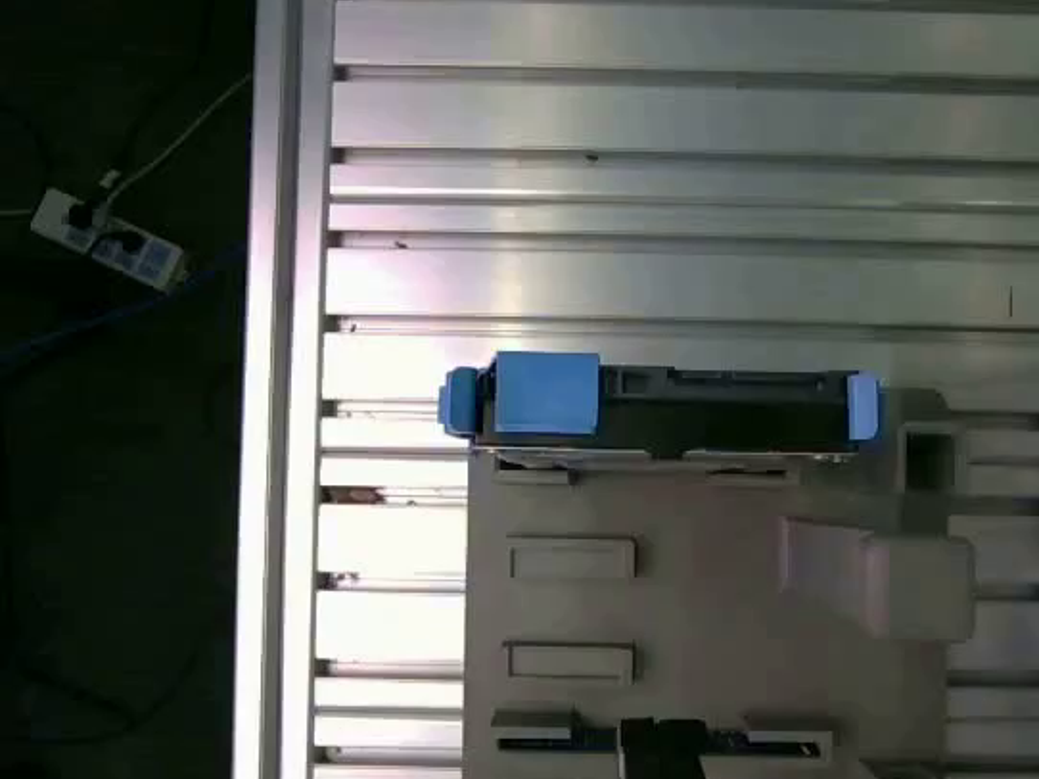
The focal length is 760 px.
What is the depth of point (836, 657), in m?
0.340
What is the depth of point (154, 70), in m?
1.189
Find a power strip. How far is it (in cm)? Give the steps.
Position in the image: (156, 263)
Endpoints: (39, 208), (180, 274)
Apparent size = √((180 - 39)² + (274 - 208)²) = 156 px
Physical size ≈ 23.3 cm
Depth = focal length × physical size / apparent size = 760 × 23.3 / 156 = 113.5 cm
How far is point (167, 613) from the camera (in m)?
1.163
